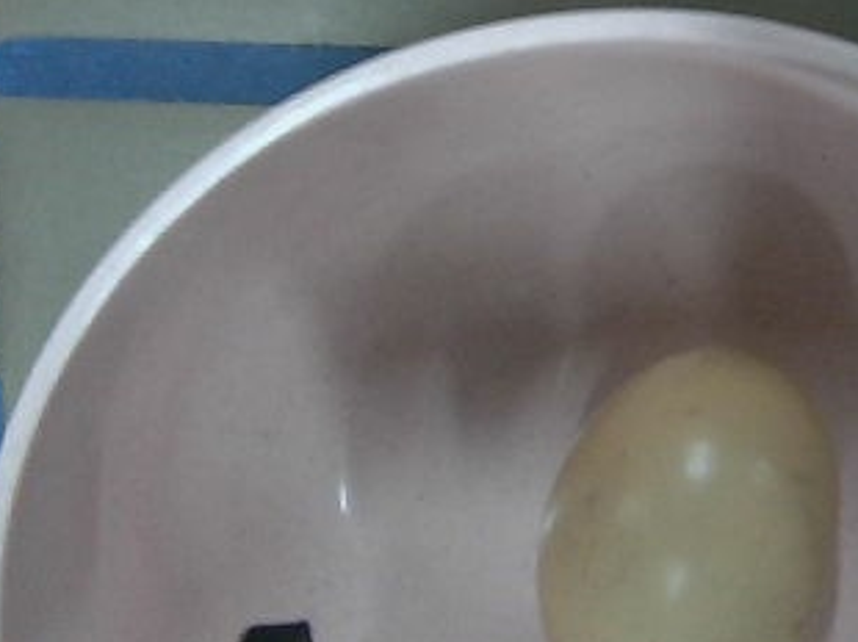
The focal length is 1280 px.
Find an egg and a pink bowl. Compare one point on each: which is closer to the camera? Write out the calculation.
Egg: at (685, 576), depth ≈ 17.6 cm
Pink bowl: at (305, 405), depth ≈ 19.7 cm
Comparison: 17.6 < 19.7
Closer: egg
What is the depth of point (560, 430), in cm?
20.9
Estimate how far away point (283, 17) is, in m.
0.202
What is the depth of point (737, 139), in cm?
18.4
